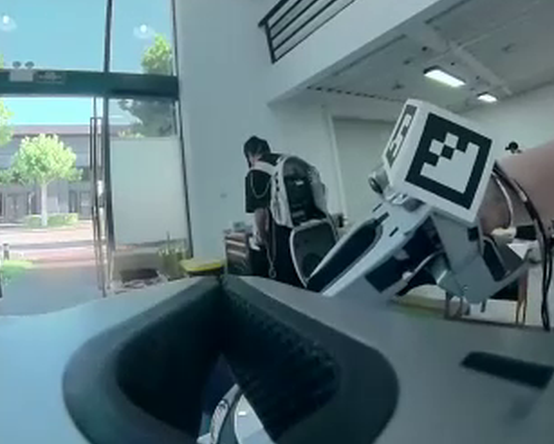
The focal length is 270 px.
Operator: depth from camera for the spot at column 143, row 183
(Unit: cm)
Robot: Approximately 339.3 cm.
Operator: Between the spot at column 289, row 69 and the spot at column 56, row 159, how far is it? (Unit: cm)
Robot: I get 368.8 cm.
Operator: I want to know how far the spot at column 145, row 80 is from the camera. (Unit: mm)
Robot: Depth: 3215 mm.
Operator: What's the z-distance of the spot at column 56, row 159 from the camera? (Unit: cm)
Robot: Estimated at 291.1 cm.
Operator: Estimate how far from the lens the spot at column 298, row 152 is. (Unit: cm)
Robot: 455.4 cm from the camera.
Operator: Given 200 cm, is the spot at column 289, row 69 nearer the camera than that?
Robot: no
